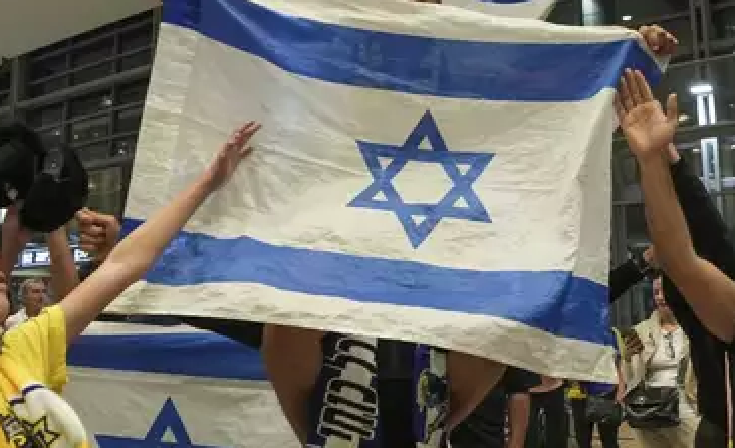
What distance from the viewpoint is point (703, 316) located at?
2.07 m

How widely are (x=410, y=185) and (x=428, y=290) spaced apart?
0.92 ft

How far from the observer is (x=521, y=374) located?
2688 mm

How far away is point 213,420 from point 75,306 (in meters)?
0.91

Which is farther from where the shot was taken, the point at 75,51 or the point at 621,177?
the point at 75,51

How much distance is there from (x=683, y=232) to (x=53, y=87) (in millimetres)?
13780

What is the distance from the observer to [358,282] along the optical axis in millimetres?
1896

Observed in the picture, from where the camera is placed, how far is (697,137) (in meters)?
7.38

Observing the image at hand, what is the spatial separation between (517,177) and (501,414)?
4.54 feet

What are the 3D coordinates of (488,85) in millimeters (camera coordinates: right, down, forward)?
(278, -316, 2143)

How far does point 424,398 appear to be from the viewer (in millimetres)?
1834

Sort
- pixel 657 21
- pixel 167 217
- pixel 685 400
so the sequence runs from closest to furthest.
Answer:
pixel 167 217, pixel 685 400, pixel 657 21

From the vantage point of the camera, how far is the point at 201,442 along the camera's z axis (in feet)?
8.62

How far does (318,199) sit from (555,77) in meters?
0.61

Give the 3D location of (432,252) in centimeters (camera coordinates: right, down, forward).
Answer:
(13, 6, 194)

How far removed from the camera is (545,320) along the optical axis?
1.82 m

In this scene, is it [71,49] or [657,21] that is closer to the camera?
[657,21]

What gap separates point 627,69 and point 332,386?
3.18 ft

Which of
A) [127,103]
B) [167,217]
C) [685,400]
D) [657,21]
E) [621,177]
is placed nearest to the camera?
[167,217]

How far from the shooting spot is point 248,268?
6.40ft

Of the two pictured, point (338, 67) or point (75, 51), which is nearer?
point (338, 67)

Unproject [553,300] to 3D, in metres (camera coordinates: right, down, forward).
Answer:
(0.36, 0.15, 1.84)

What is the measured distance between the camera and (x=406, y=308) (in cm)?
184
